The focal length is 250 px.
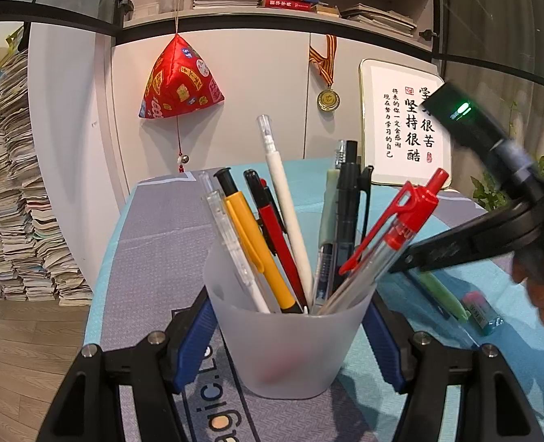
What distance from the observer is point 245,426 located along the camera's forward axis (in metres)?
0.11

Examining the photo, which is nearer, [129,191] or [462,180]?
[129,191]

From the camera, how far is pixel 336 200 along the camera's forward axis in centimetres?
10.7

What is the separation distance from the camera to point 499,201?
17.17 inches

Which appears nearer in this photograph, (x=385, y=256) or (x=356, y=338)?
(x=385, y=256)

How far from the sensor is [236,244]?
0.10 meters

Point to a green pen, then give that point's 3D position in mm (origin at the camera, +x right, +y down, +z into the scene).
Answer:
(443, 290), at (150, 62, 176)

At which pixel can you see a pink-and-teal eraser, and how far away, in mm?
(482, 311), 152 mm

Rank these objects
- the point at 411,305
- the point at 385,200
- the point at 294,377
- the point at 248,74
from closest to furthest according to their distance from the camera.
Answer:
the point at 294,377 → the point at 411,305 → the point at 385,200 → the point at 248,74

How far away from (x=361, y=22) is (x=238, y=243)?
93.1 centimetres

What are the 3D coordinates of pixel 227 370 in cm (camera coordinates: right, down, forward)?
(-3.2, 9.9, 14.4)

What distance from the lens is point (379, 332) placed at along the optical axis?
0.274 ft

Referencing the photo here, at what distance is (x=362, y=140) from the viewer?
0.39 m

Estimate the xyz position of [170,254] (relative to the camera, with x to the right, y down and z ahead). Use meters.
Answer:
(-0.106, 0.034, 0.243)

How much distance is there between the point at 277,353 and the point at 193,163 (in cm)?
62.2

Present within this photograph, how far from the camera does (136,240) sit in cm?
26.1

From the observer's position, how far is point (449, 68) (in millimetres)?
651

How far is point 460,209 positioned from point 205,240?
0.40m

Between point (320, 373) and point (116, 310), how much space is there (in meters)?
0.17

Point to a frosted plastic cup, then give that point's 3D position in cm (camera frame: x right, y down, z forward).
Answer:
[291, 349], at (0.7, 5.2, 9.1)
